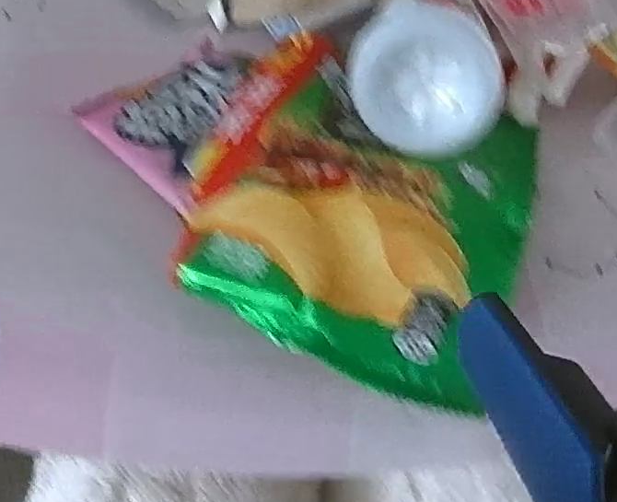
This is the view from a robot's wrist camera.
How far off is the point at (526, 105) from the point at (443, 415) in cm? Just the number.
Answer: 17.2
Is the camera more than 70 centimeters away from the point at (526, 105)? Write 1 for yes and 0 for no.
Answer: 0
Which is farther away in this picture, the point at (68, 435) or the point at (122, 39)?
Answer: point at (122, 39)
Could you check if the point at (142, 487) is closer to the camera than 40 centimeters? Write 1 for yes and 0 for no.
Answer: 1
